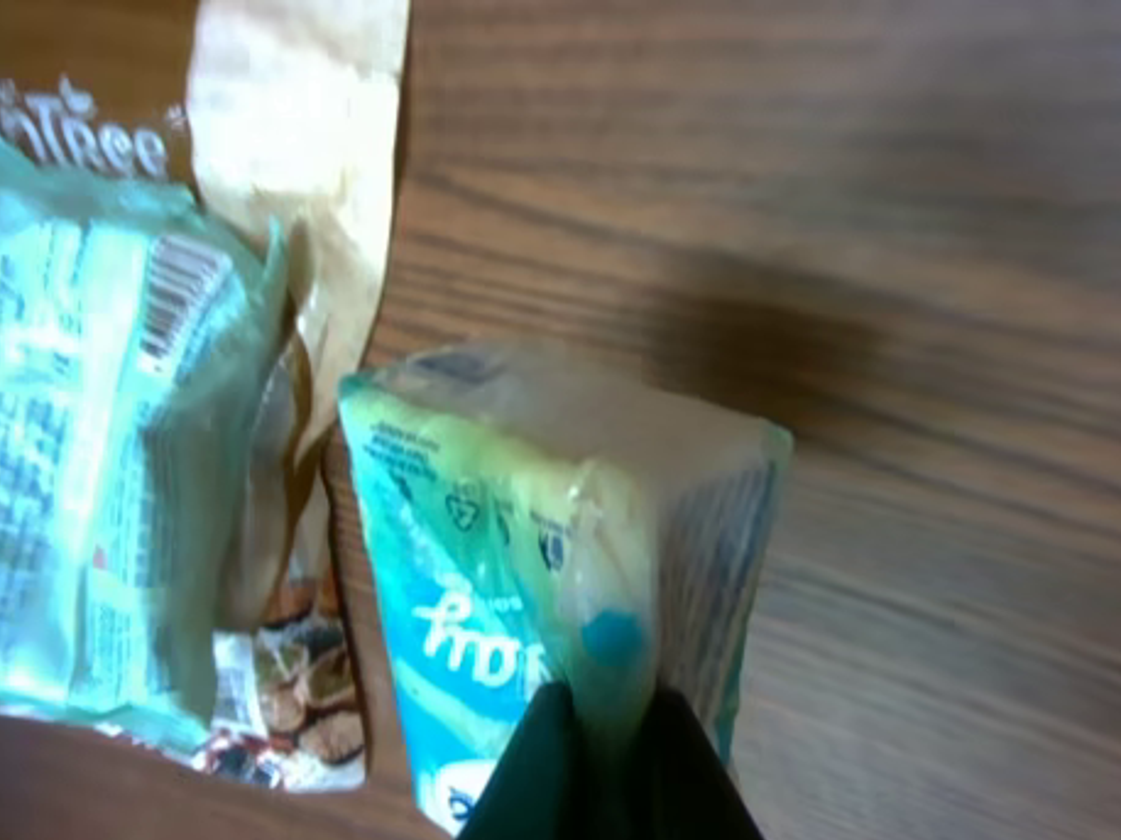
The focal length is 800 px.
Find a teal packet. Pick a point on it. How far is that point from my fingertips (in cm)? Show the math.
Where the fingertips would meet: pixel (632, 728), depth ≈ 9.5 cm
Teal packet: pixel (94, 297), depth ≈ 16.8 cm
Ahead = object depth - fingertip depth = 16.8 - 9.5 = 7.3 cm
Right of the fingertips ≈ -11.5 cm
Down from the fingertips ≈ -6.5 cm
Distance = √(ahead² + right² + down²) = √(7.3² + (-11.5)² + (-6.5)²) = 15.1 cm
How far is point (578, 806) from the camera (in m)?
0.078
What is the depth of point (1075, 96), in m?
0.130
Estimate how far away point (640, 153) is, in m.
0.159
